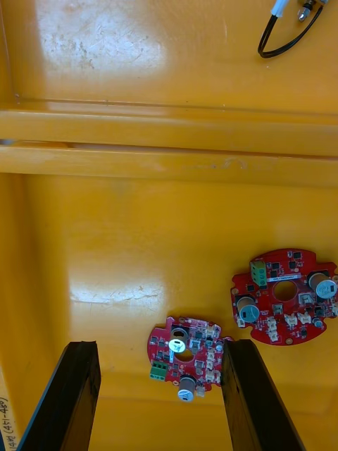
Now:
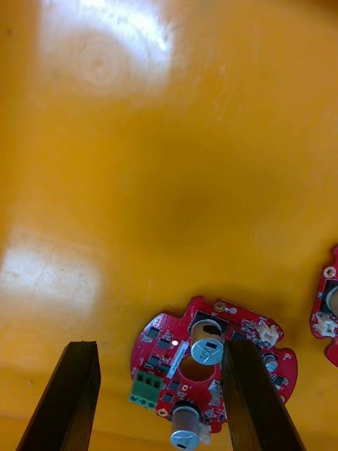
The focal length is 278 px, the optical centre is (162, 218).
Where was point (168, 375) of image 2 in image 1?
[170, 361]
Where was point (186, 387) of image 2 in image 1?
[182, 366]
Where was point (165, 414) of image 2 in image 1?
[177, 383]
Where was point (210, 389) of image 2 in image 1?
[195, 365]
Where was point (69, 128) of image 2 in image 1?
[80, 254]
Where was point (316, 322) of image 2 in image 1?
[236, 319]
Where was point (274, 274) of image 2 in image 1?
[207, 296]
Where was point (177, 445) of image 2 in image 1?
[182, 398]
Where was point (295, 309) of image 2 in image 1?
[229, 312]
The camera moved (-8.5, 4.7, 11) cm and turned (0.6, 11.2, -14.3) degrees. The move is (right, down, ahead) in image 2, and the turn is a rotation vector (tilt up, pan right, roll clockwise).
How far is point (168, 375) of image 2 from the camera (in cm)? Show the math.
In image 1: (170, 361)
Lens distortion: small
Corrected for the turn = (170, 361) rotated by (-0.6, -11.2, 14.3) degrees = (78, 359)
Shift in x = 78 - 168 = -90 px
Pixels from centre = 78 - 162 = -84 px
Depth = (focal length * move right - pixels from centre * move ahead) / shift = (278 * (-8.5) - (-84) * 11) / (-90) = (-2363 - (-924)) / (-90) = -1439 / (-90) = 16.0 cm
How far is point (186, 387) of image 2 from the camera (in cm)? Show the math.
In image 1: (182, 366)
Lens distortion: small
Corrected for the turn = (182, 366) rotated by (-0.6, -11.2, 14.3) degrees = (89, 366)
Shift in x = 89 - 186 = -97 px
Pixels from centre = 89 - 162 = -73 px
Depth = (focal length * move right - pixels from centre * move ahead) / shift = (278 * (-8.5) - (-73) * 11) / (-97) = (-2363 - (-803)) / (-97) = -1560 / (-97) = 16.1 cm
